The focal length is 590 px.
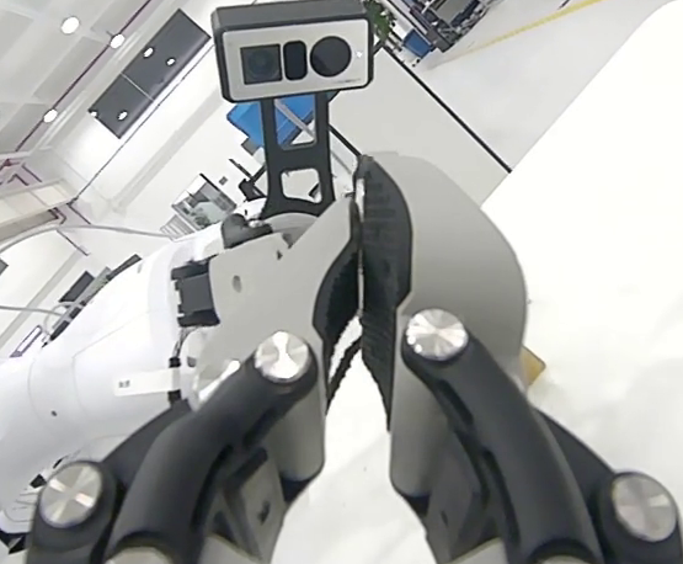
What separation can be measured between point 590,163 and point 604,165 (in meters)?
0.023

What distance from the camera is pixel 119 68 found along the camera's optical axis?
6.614 m

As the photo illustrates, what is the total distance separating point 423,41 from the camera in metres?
6.321

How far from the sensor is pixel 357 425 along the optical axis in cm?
57.7

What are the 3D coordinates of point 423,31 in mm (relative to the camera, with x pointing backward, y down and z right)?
(-6070, -2728, 961)

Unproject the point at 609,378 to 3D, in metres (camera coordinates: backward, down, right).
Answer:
(-0.326, 0.051, 0.148)

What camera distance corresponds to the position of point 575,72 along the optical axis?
3.157m

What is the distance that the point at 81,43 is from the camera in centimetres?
646.7

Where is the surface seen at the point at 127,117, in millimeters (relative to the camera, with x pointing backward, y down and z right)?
(-6719, -1956, -2498)

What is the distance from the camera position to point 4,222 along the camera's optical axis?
21.703 ft

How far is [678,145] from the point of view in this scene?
0.408 meters

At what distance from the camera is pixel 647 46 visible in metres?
0.555

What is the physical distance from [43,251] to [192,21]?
3227mm

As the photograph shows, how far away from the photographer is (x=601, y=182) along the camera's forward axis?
18.48 inches
